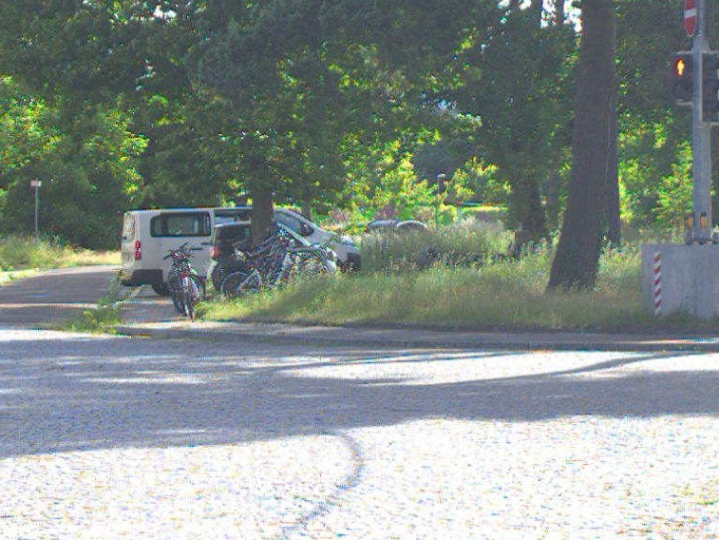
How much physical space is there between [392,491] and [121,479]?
183 centimetres

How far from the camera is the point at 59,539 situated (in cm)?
1545

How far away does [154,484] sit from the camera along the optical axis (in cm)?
1844

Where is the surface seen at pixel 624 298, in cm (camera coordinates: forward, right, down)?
(4730, 385, 41)

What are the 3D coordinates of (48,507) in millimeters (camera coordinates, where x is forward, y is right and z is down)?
(17250, -1647, 1249)

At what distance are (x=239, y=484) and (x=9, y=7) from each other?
4209cm

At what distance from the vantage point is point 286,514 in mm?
16586

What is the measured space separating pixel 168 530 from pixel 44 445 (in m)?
5.83

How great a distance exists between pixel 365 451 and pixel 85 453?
1871 mm

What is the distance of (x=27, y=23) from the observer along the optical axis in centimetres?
6051

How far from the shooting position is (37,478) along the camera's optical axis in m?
19.3

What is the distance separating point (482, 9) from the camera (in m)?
44.4

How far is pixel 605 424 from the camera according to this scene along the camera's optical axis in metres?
24.0

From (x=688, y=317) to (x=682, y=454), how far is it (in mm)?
19509

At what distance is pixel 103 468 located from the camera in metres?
19.8

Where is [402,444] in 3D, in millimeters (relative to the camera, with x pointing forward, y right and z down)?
(21663, 283, 1151)

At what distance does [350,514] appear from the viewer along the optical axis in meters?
16.7
